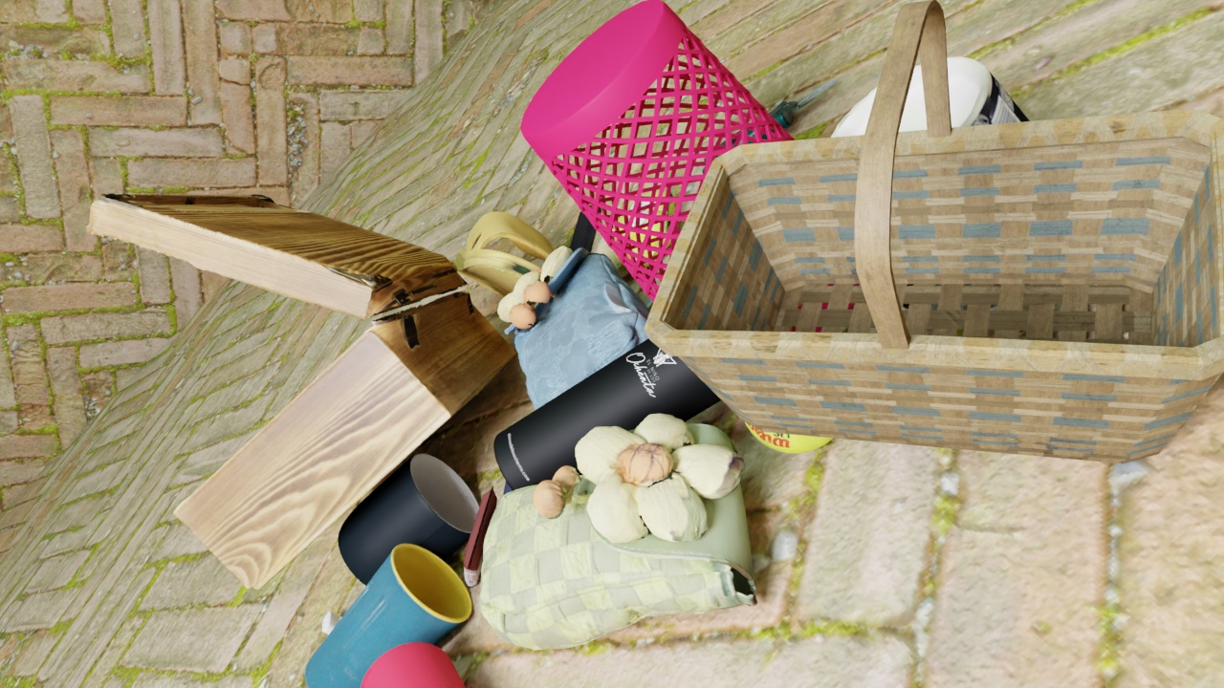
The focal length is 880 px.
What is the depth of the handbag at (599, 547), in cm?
52.6
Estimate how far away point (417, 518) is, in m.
0.722
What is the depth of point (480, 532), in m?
0.634
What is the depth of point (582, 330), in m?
0.657
